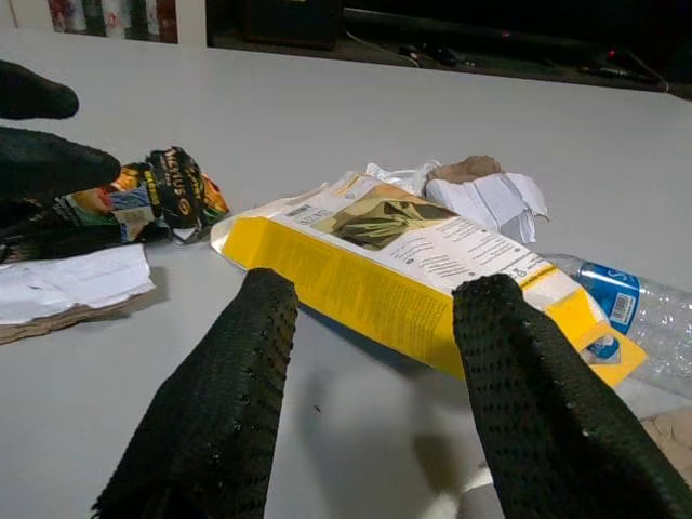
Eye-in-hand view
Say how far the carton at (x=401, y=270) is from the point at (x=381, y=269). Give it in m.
0.010 meters.
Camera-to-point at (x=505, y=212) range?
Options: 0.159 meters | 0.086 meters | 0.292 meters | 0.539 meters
0.292 meters
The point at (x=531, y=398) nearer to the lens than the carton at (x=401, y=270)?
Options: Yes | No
Yes
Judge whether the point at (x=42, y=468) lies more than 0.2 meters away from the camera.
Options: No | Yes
No
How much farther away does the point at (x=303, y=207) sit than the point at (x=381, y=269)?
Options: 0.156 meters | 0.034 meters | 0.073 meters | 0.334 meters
0.073 meters
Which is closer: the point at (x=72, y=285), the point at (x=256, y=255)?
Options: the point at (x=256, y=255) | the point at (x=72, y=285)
the point at (x=72, y=285)
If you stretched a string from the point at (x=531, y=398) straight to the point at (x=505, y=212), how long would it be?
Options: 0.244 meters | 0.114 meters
0.244 meters
